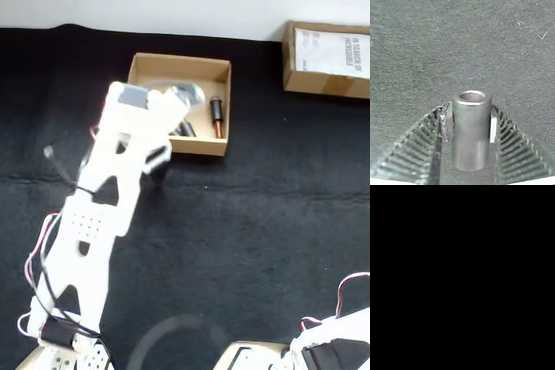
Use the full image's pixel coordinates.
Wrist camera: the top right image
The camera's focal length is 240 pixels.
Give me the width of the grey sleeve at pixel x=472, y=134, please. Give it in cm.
Around 2 centimetres
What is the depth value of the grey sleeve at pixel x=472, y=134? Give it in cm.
Around 12 centimetres
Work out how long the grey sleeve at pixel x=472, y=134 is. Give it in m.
Around 0.04 metres
